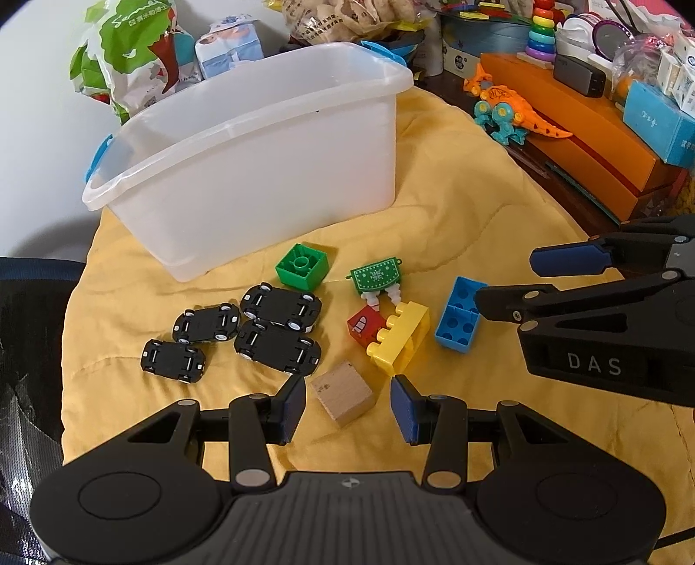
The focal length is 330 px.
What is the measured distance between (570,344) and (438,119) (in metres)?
0.36

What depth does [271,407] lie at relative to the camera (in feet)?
0.34

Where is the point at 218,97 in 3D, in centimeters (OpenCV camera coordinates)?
(-14.4, -23.6, 28.4)

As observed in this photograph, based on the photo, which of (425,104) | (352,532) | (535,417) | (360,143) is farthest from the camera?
(425,104)

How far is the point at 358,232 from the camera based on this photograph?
285 mm

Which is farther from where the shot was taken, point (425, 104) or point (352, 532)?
point (425, 104)

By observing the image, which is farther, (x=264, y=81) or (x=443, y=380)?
(x=264, y=81)

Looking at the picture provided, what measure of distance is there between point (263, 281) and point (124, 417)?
17.6cm

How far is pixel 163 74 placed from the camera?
0.36 m

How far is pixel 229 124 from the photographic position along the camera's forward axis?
0.18 m

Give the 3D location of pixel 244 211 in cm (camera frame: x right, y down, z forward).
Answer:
(-8.5, -8.0, 25.0)

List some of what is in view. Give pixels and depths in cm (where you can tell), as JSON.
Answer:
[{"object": "yellow blanket", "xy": [456, 209], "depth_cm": 27.0}, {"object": "clear bin", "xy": [261, 174]}]

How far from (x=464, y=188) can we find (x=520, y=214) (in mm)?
58

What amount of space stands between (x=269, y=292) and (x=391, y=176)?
150 millimetres

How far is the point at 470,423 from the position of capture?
0.09 metres

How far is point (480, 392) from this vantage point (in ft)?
0.66

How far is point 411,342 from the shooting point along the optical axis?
21.1 centimetres

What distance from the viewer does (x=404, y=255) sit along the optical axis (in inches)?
10.48
